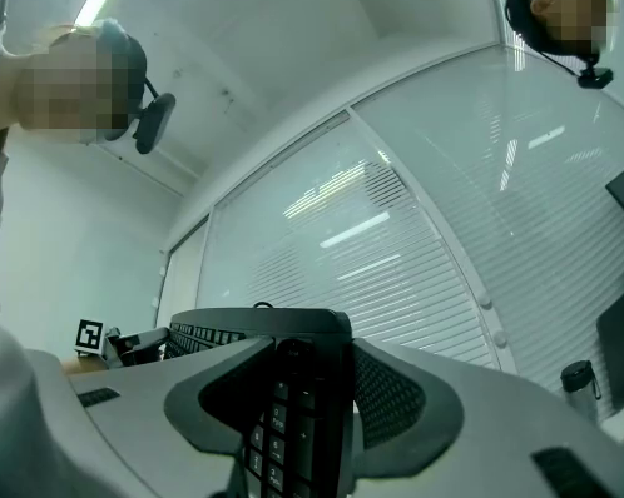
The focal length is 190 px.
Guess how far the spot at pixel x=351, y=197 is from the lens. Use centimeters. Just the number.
71.3
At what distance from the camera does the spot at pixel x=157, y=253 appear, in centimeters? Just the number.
173.3
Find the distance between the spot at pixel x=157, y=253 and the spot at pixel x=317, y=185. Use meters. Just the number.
1.936
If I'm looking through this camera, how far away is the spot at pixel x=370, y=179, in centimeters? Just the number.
69.4
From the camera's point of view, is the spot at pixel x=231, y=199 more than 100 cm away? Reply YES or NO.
YES.
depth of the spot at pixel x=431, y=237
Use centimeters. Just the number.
47.8
